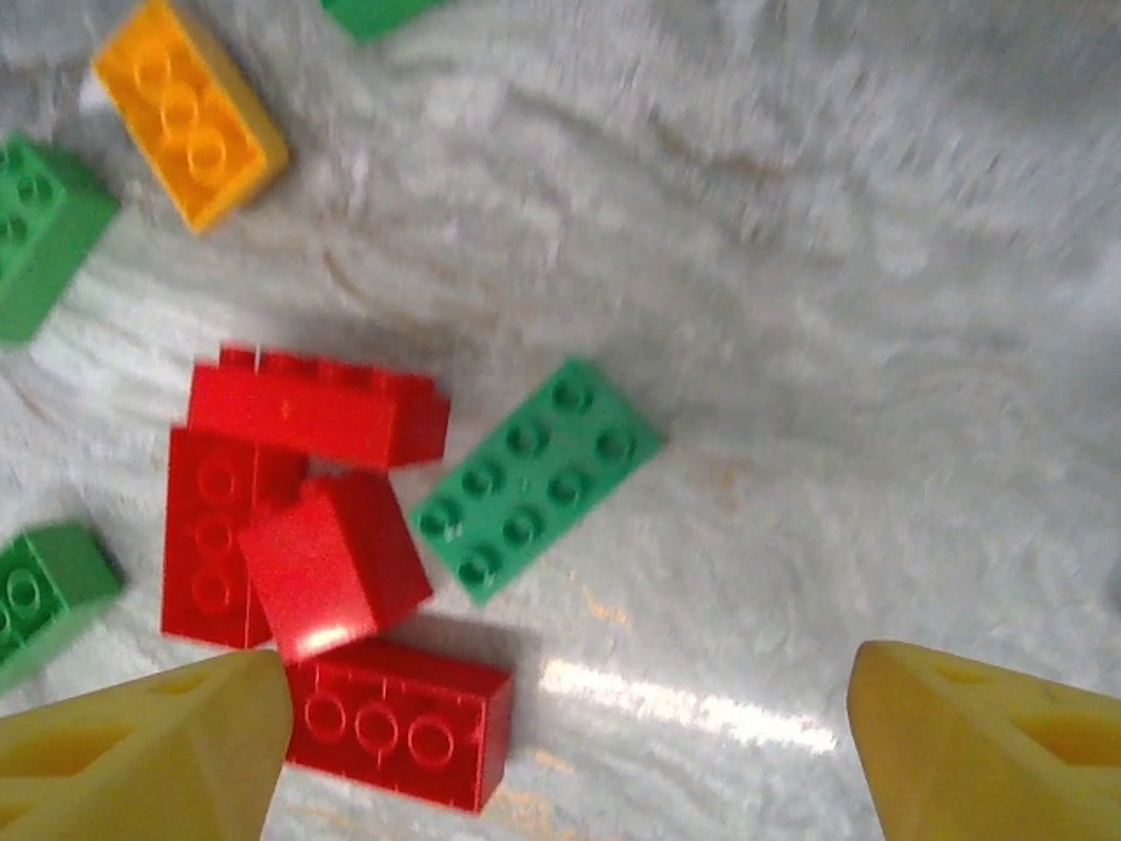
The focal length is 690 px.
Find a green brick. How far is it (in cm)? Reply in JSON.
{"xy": [60, 582], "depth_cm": 21.3}
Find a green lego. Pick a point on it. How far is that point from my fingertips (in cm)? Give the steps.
Where the fingertips would meet: at (570, 680), depth ≈ 9.3 cm
Green lego: at (566, 447), depth ≈ 17.1 cm
Ahead = object depth − fingertip depth = 17.1 − 9.3 = 7.8 cm
Right of the fingertips ≈ 0.0 cm
Down from the fingertips ≈ -2.9 cm
Straight-line distance = √(ahead² + right² + down²) = √(7.8² + 0.0² + (-2.9)²) = 8.3 cm
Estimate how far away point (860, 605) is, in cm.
17.0
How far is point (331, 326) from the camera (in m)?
0.209
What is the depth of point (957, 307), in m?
0.163
